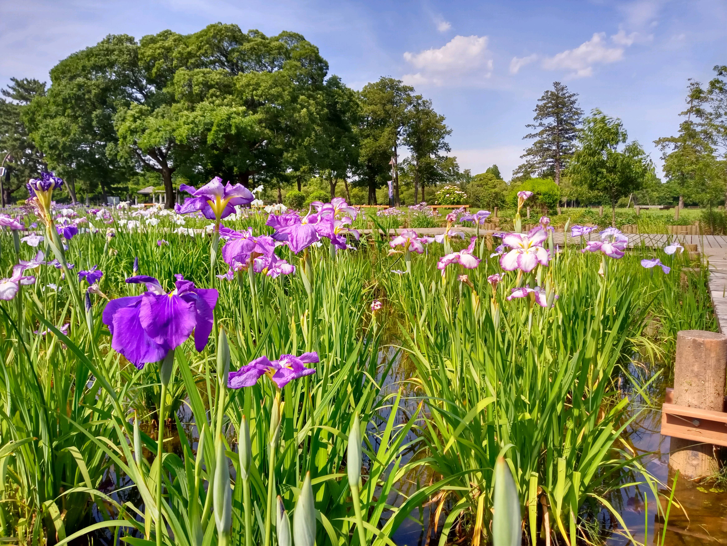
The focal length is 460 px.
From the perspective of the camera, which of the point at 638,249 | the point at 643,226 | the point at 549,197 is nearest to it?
the point at 638,249

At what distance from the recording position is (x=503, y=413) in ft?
5.12

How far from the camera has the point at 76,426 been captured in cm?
132

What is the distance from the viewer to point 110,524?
1.19m

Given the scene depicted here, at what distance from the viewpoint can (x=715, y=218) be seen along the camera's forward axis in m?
13.6

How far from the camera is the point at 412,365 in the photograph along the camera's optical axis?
139 inches

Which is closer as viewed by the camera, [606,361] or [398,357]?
[606,361]

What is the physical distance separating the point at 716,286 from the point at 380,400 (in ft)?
11.9

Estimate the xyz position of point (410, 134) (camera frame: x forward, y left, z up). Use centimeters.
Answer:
(3750, -386, 1132)

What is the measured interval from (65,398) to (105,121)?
26.4m

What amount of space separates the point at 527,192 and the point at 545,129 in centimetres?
5534

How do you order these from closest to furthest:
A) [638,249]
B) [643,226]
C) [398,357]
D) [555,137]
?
[398,357]
[638,249]
[643,226]
[555,137]

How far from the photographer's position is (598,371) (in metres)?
1.99

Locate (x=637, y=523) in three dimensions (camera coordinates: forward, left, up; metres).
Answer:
(1.84, -1.10, -1.01)

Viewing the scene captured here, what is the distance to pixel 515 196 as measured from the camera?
69.4 ft

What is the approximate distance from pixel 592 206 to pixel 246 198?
42489 millimetres

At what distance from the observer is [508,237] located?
1930mm

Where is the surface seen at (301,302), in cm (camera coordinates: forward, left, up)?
(276, 37, -18)

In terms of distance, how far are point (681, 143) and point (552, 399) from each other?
2408 centimetres

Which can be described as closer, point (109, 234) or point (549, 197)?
point (109, 234)

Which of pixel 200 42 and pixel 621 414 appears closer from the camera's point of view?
pixel 621 414

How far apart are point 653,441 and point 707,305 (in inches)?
69.6

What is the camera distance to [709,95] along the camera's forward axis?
1708 centimetres
